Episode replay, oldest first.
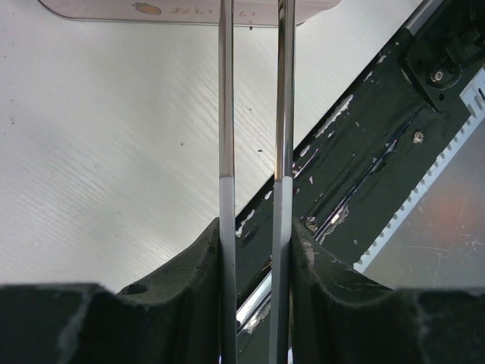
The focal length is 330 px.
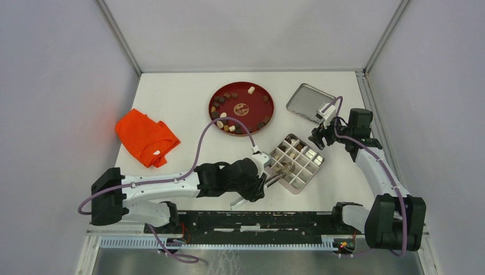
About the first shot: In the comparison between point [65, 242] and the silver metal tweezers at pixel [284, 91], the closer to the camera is the silver metal tweezers at pixel [284, 91].
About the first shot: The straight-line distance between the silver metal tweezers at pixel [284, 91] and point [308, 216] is 17.0 cm.
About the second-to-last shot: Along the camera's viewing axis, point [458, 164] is 31.4 cm out.
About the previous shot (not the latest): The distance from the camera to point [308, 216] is 27.2 cm.
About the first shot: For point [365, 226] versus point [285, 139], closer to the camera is point [285, 139].
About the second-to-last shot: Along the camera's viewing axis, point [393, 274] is 31.4 cm out.
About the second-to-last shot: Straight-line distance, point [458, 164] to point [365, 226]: 12.2 cm.
